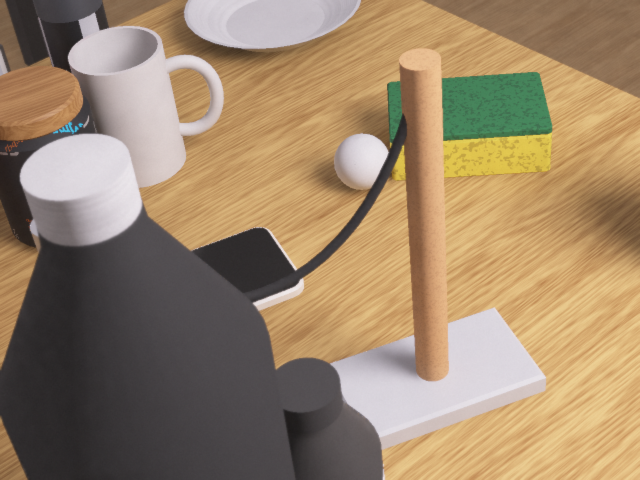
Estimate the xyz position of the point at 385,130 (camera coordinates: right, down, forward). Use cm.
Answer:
(5.0, -8.4, 83.2)

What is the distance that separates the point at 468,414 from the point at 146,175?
32.1 cm

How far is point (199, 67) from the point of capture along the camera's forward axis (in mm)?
779

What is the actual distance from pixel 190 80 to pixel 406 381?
1.309 ft

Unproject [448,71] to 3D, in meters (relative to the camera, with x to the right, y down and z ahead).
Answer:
(0.105, -0.138, 0.886)

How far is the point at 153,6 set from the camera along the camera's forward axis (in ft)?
9.471

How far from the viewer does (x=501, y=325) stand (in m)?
0.644

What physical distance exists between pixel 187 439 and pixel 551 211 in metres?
0.476

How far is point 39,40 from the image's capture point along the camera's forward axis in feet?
8.644

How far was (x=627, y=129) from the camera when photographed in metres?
0.804

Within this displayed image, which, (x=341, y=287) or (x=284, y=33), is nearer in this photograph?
(x=341, y=287)

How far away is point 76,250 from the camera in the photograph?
295mm

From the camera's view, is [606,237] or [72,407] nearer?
[72,407]

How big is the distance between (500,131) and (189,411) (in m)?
0.482

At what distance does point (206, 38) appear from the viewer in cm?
92.0

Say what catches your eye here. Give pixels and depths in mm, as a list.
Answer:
- sponge (487,125): 757 mm
- mug (140,97): 760 mm

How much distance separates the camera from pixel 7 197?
732mm

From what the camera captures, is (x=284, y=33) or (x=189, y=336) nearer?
(x=189, y=336)
